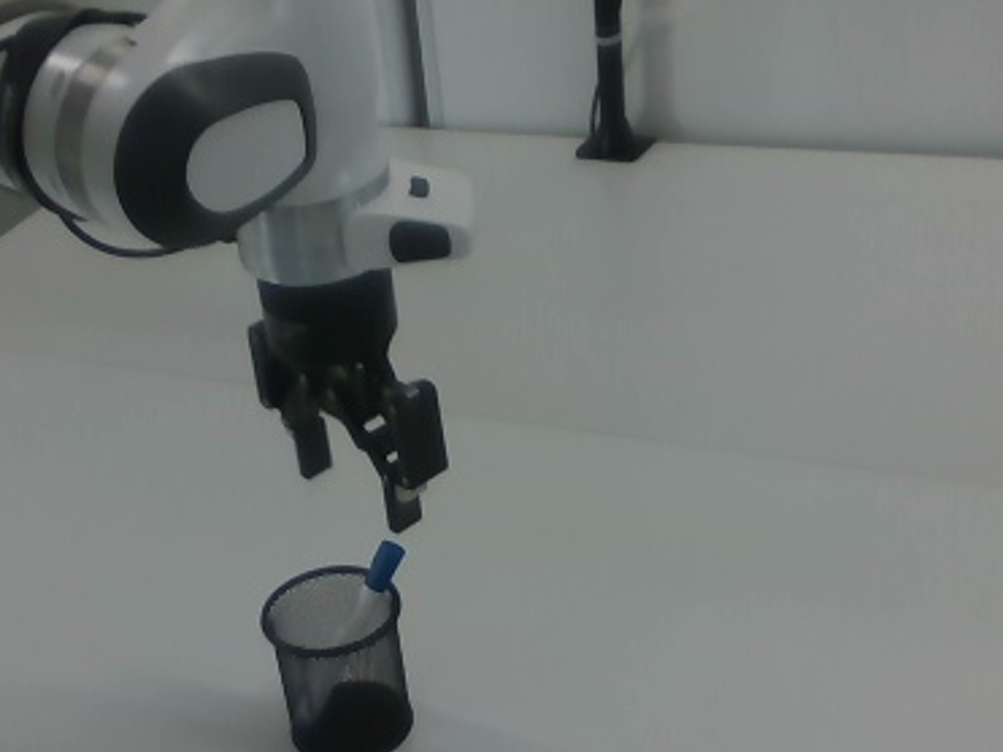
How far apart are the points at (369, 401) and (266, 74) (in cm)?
21.3
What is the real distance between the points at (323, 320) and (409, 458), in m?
0.090
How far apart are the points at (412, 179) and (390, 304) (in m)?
0.072
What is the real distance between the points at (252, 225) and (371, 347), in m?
0.098
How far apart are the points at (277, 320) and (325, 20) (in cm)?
17.3
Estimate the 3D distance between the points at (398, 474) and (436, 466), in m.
0.023
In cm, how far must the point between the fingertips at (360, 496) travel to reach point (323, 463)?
4.0
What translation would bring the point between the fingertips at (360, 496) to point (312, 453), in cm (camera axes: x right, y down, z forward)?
-3.0, -2.7, 1.5
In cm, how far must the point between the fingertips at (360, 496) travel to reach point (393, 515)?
4.9
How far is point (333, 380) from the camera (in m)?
0.927
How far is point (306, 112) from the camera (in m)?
0.788
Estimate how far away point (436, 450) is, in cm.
91.5
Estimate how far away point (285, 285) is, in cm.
88.5
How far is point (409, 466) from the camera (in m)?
0.907
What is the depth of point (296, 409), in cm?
96.7
